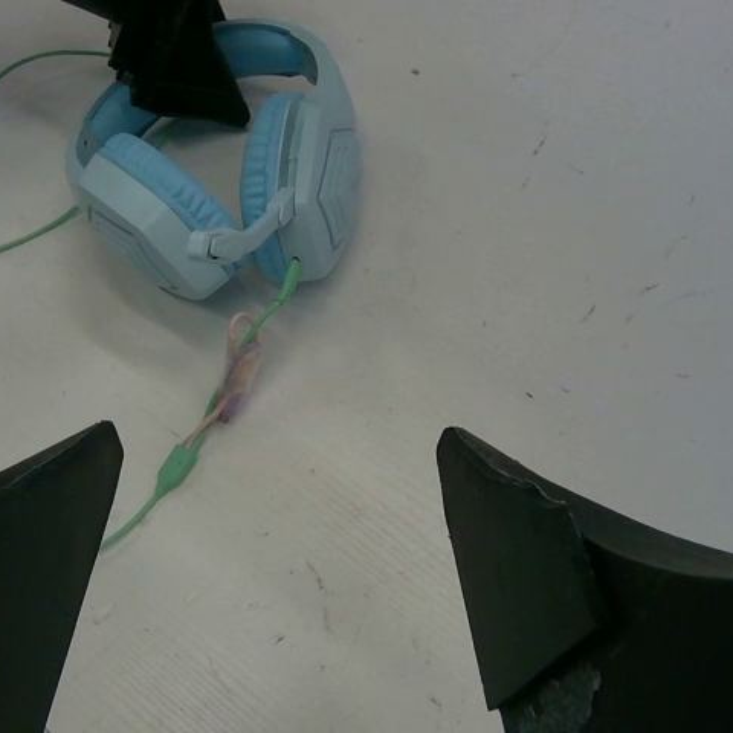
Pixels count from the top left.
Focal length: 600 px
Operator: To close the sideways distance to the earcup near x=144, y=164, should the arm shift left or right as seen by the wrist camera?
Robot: Left
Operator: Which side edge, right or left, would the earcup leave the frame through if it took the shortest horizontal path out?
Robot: Left
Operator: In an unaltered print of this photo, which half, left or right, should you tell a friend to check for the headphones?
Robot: Left
